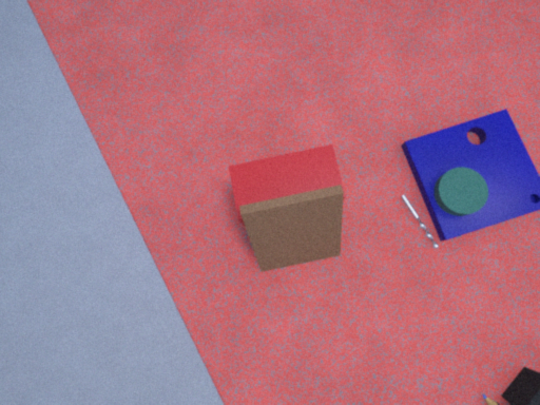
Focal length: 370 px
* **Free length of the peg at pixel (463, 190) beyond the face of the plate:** 1.4 centimeters
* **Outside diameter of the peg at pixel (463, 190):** 5.0 centimeters
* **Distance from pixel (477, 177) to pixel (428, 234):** 7.6 centimeters
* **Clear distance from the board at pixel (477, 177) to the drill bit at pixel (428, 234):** 0.5 centimeters
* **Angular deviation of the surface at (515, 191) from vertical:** 90 degrees
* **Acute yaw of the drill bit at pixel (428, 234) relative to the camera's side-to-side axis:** 60 degrees
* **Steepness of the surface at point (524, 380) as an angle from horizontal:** 90 degrees
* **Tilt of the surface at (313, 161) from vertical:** 90 degrees
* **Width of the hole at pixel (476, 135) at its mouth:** 2.1 centimeters
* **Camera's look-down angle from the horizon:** 79 degrees
